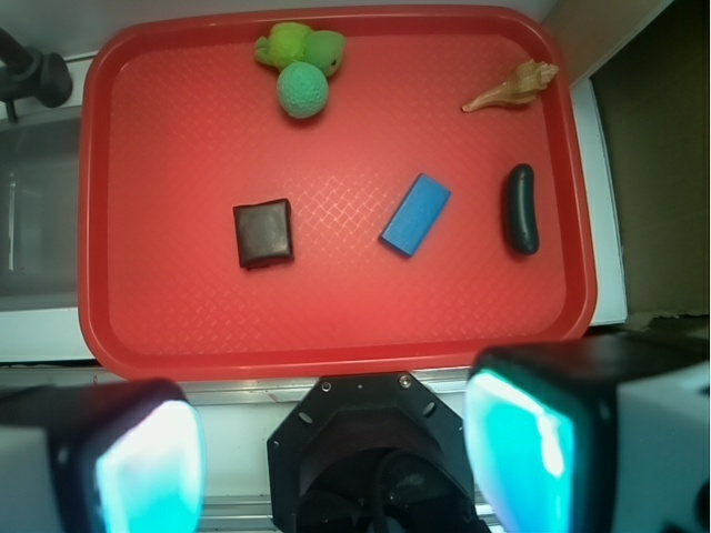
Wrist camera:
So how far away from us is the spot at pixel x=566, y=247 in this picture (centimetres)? 30.3 cm
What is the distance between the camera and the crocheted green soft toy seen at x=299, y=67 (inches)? 10.8 in
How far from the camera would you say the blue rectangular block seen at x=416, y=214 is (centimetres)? 29.3 cm
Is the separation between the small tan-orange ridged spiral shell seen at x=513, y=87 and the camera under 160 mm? no
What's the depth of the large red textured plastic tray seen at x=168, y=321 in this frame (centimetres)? 29.4 cm
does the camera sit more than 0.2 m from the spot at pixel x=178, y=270 yes
